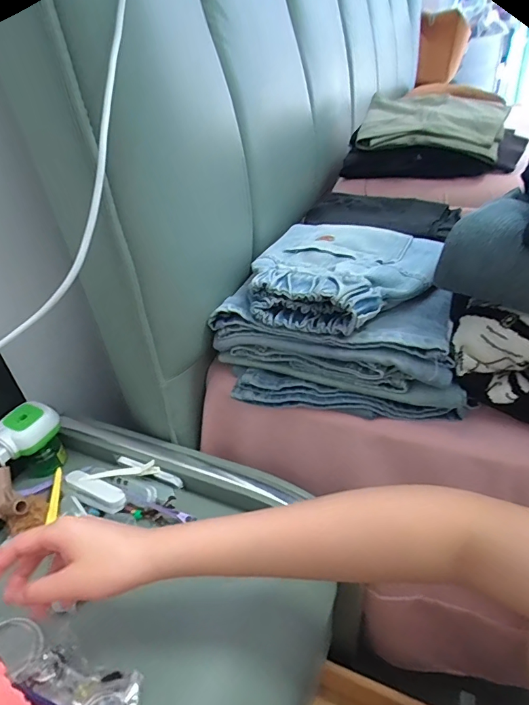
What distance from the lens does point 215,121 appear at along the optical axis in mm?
481

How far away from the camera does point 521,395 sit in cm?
40.0

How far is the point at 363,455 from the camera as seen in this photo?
460 millimetres

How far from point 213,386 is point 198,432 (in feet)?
0.206

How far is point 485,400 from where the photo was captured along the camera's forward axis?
0.414 meters

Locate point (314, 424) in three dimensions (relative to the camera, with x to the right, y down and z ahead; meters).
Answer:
(0.054, 0.078, 0.477)

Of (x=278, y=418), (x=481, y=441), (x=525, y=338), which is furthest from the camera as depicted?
(x=278, y=418)

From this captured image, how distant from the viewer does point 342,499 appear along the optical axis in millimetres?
309

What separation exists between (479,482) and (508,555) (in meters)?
0.170

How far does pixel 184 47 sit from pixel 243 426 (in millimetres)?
411

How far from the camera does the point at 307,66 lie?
2.251 feet

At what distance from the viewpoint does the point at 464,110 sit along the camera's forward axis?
0.746 m

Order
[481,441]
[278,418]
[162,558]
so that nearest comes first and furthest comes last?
[162,558] → [481,441] → [278,418]

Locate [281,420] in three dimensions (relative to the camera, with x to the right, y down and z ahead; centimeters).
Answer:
(1.9, 7.8, 50.2)

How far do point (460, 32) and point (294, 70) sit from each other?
6.002 ft

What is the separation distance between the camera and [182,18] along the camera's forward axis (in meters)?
0.430

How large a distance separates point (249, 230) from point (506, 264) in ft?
0.993

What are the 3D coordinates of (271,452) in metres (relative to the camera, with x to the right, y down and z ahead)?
(0.009, 0.120, 0.525)

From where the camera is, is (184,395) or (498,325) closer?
(498,325)

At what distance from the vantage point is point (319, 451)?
48.9 centimetres

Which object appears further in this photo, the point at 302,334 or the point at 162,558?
the point at 302,334

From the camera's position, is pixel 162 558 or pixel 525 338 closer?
pixel 162 558

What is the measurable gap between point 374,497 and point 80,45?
1.226ft
